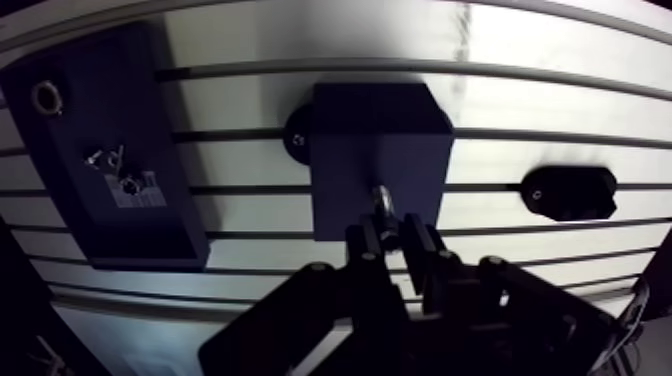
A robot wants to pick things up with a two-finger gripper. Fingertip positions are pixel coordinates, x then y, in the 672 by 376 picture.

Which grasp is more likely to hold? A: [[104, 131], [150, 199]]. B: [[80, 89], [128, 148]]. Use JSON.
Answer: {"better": "A", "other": "slips"}

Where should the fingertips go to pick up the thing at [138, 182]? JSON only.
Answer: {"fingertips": [[104, 138], [150, 195]]}

